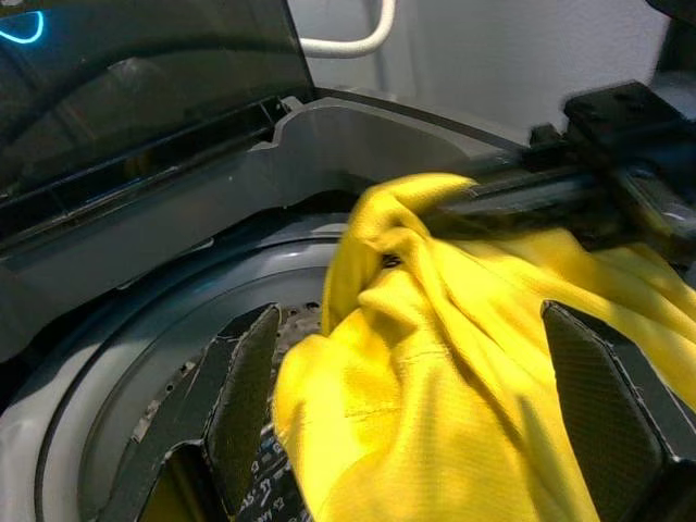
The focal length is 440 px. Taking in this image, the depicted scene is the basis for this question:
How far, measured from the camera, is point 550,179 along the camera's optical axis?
0.151 m

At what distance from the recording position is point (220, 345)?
0.087 meters

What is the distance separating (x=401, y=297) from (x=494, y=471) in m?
0.063

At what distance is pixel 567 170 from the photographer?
5.96 inches

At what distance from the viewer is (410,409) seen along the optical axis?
0.138m

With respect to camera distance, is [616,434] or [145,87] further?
[145,87]

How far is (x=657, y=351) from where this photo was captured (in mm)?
135

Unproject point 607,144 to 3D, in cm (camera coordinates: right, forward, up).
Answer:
(8.3, 13.9, 3.7)

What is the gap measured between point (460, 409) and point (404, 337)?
33 mm

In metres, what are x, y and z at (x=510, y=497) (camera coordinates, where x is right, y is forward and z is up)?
(0.044, 0.118, -0.065)

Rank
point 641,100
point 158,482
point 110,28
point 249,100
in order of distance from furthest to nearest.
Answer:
point 249,100 > point 110,28 > point 641,100 > point 158,482

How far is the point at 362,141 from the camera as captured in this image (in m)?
0.403

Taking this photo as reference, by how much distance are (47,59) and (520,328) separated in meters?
0.387

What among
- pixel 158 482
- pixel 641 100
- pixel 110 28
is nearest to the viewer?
pixel 158 482

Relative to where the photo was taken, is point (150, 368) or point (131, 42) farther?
point (150, 368)

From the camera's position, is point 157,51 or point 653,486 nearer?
point 653,486

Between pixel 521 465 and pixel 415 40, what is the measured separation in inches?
30.40

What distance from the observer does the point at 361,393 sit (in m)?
0.162

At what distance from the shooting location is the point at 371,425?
0.152 meters

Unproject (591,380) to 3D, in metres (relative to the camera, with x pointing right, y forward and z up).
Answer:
(0.048, 0.087, -0.024)

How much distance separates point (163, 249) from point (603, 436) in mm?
387

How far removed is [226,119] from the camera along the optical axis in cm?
40.4
